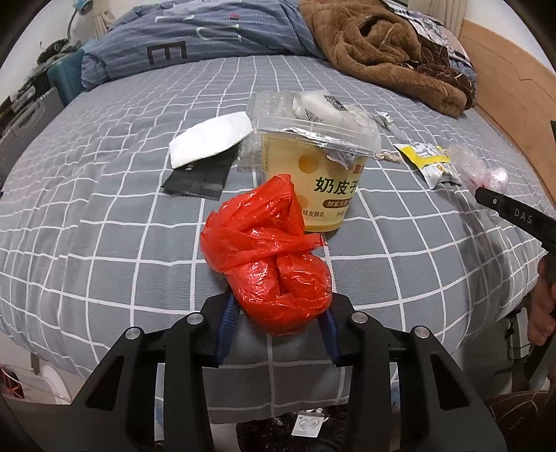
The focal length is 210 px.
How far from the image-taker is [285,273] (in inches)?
3.24

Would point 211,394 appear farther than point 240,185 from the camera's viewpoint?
No

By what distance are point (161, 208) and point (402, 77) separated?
0.656 metres

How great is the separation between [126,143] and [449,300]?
0.426 metres

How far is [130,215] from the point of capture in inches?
6.44

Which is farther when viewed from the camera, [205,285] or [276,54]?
[276,54]

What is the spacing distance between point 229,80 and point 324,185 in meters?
0.432

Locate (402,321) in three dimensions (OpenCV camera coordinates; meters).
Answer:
(0.092, 0.068, 0.126)

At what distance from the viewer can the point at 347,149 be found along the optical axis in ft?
0.350

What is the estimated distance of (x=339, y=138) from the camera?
10.7cm

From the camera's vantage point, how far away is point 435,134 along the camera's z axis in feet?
1.035

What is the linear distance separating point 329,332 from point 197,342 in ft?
0.162

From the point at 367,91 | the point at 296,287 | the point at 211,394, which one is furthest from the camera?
the point at 367,91

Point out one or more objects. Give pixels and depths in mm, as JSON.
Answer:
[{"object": "knotted red bag", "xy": [266, 254], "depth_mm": 86}, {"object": "yogurt cup", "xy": [313, 177], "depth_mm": 119}]

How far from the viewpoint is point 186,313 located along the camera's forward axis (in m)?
0.125

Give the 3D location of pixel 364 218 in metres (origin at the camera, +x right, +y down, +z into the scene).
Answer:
(0.076, -0.009, 0.174)

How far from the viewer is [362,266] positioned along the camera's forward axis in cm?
14.7

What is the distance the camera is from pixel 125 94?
394mm
